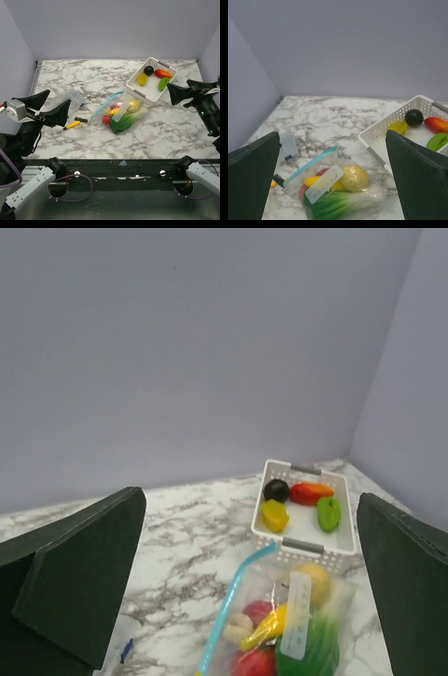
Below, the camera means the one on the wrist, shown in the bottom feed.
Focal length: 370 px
whats the distance gripper tips -> the bag near 283,621
420 millimetres
